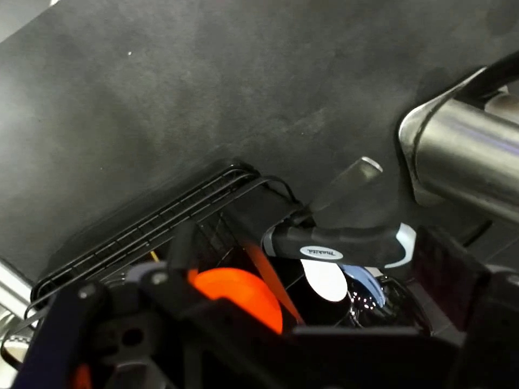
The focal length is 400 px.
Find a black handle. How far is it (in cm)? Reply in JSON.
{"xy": [350, 246], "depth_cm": 33.4}
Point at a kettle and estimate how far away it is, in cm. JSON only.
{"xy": [489, 145], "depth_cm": 43.7}
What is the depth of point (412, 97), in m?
0.52
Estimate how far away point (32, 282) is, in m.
0.48
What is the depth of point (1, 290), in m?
0.47
